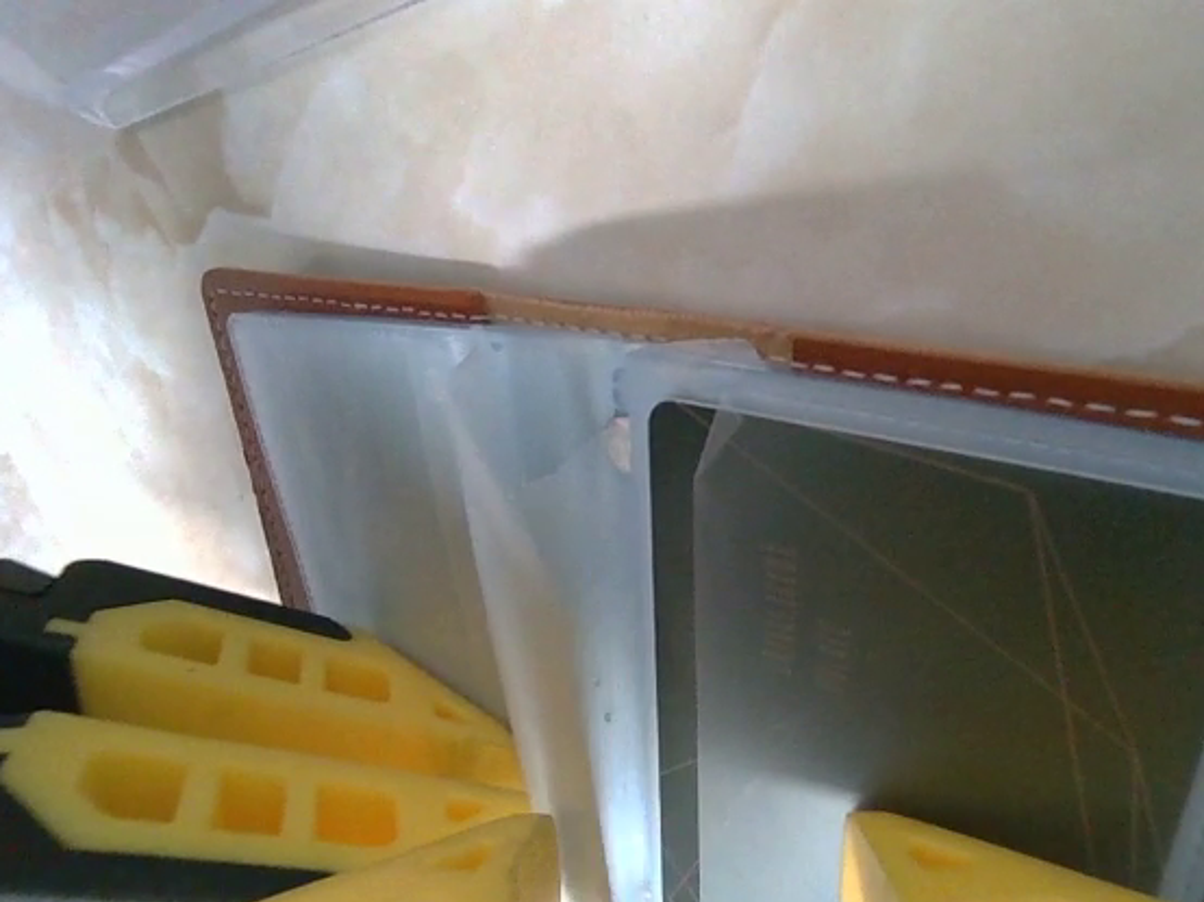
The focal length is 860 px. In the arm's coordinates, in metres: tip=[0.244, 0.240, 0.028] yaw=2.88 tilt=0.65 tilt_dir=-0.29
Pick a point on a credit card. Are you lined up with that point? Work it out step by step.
Credit card: at (935, 631)
Spot straight below the gripper: (755, 799)
Offset right in the image ≈ 0.018 m
Offset up in the image ≈ 0.030 m
Image right, in the arm's axes = (cos(yaw), sin(yaw)) = (cos(2.88), sin(2.88)) = (-0.966, 0.259)
Image up, in the arm's axes = (-sin(yaw), cos(yaw)) = (-0.259, -0.966)
Move = offset right × image right + offset up × image up = 0.018 × (-0.966, 0.259) + 0.030 × (-0.259, -0.966) = (-0.025, -0.024) m
Target = tip + move = (0.244, 0.240) + (-0.025, -0.024) = (0.219, 0.216) m
Length of the move = √((-0.025)² + (-0.024)²) = 0.035 m
Lined up (within 0.02 m)? 0.035 ≥ 0.02, so no
